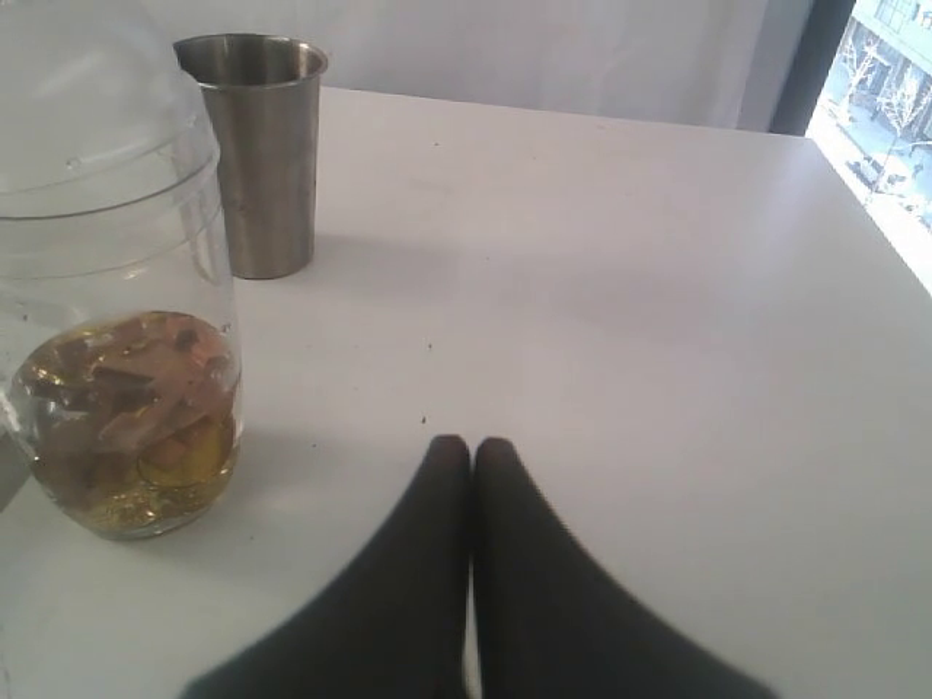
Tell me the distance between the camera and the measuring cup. 39.7 cm
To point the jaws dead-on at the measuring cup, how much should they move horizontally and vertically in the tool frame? left by 10.6 cm / up by 0.8 cm
